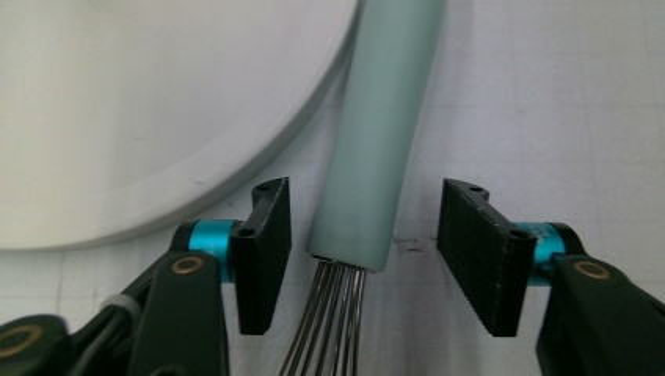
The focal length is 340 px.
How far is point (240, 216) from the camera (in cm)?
11.3
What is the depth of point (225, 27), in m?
0.110
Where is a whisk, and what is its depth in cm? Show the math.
Location: (400, 22)
Edges: (327, 180), (399, 196)
Size in the image = √((399 - 327)² + (196 - 180)²) = 74 px
True size ≈ 2.1 cm
Distance from the camera = focal length · true size / size in the image = 340 · 2.1 / 74 = 9.6 cm
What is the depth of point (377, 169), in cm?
9.3
